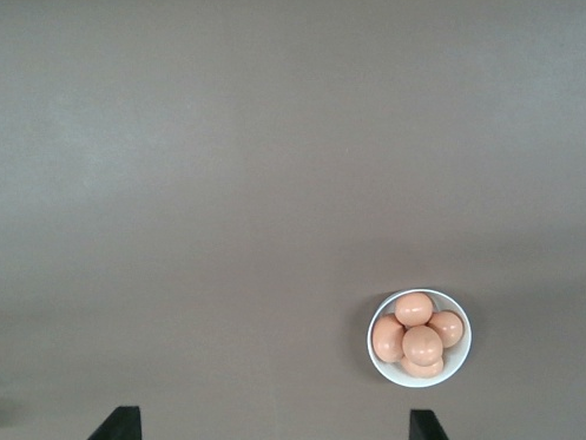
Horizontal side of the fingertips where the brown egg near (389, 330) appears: right
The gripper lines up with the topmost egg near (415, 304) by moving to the right.
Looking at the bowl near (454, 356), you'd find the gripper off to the left in this shot.
